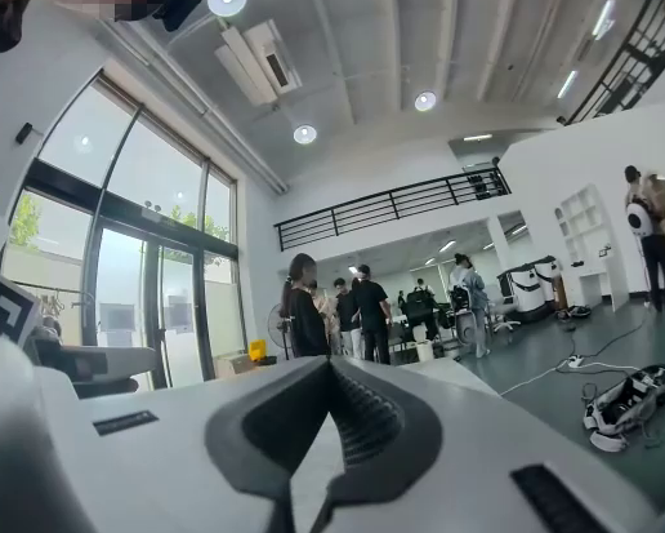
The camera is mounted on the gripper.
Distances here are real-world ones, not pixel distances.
dist pixel (498, 161) to pixel (463, 128)? -> My estimate is 133 centimetres.
dist pixel (315, 116) to pixel (440, 346)? -> My estimate is 577 centimetres.
dist pixel (237, 154) to pixel (258, 287)? -> My estimate is 291 centimetres.
